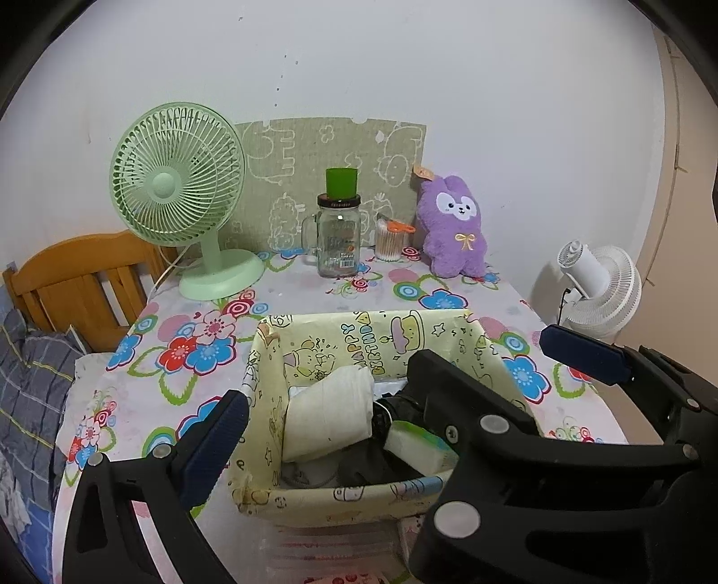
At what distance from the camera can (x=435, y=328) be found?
9.90 inches

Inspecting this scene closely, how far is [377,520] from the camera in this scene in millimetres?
156

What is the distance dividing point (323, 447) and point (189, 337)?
0.902 ft

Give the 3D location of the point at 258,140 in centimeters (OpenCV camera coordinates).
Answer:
(-20.2, -34.0, 43.6)

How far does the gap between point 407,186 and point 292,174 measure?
9.47 inches

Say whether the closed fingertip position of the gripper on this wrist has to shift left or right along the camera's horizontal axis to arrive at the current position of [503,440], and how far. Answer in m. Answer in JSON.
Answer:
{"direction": "right", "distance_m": 0.032}

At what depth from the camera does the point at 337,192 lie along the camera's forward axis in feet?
1.339

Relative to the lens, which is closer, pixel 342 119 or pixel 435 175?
pixel 342 119

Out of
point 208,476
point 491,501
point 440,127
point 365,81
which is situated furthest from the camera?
point 440,127

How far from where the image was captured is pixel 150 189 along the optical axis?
9.93 inches

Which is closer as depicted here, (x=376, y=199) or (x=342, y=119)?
(x=342, y=119)

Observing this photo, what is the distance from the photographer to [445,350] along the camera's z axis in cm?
27.0

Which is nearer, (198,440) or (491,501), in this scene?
(491,501)

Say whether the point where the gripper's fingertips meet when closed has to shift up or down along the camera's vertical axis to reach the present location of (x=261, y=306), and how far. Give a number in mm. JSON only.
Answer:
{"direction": "up", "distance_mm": 47}

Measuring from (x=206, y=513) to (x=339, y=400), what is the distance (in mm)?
164

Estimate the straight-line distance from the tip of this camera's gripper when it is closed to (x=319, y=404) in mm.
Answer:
102

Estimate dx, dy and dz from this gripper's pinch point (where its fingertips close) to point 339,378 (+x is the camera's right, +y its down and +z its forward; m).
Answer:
(-0.018, 0.018, 0.094)

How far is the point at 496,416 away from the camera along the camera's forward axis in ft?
0.196

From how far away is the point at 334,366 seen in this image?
25.8 centimetres

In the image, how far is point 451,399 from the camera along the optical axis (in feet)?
0.255

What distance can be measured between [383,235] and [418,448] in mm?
428

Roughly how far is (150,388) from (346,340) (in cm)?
26.0

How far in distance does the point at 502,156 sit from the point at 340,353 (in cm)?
59.6

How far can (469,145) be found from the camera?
49.3cm

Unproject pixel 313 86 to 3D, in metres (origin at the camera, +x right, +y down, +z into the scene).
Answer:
(-0.093, -0.432, 0.388)

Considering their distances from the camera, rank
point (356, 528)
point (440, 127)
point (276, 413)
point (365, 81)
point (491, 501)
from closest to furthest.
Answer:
1. point (491, 501)
2. point (356, 528)
3. point (276, 413)
4. point (365, 81)
5. point (440, 127)

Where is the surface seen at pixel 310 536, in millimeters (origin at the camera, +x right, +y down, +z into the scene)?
(-37, 161, 149)
